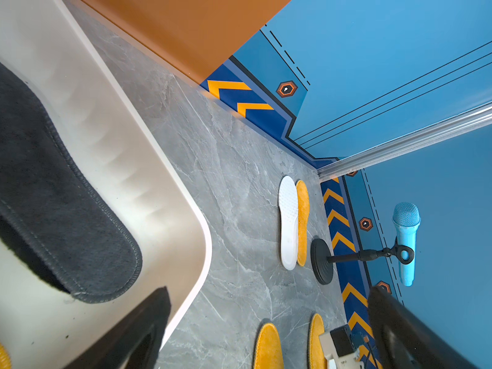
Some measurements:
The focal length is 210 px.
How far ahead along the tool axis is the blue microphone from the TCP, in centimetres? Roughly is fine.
27
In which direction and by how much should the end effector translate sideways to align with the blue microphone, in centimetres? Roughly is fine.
right: 27
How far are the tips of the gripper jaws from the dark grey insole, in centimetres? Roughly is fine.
19
